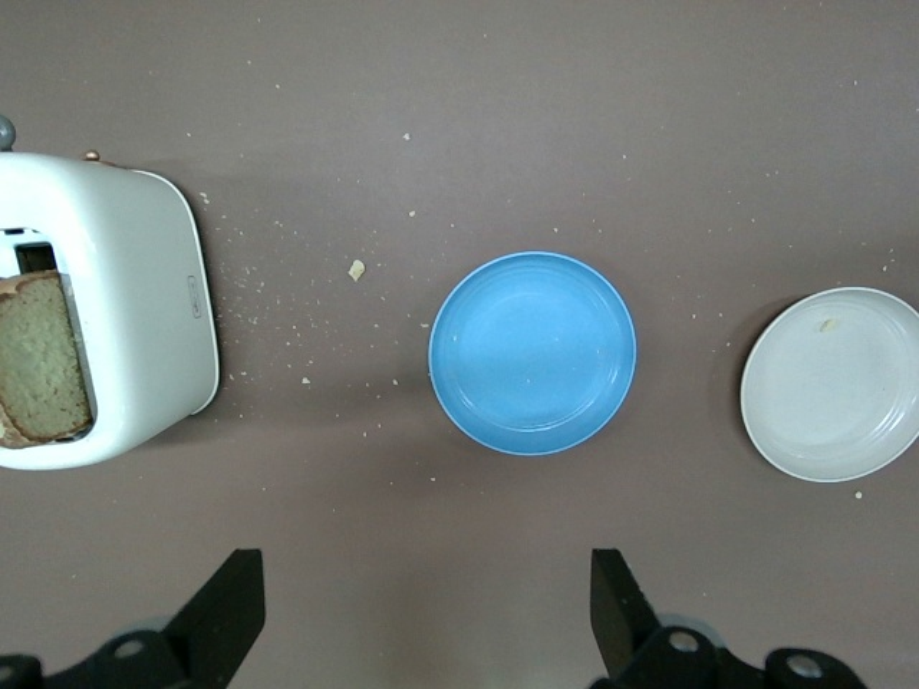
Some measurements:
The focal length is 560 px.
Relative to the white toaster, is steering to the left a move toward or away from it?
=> Toward
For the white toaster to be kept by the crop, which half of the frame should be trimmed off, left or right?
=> Right
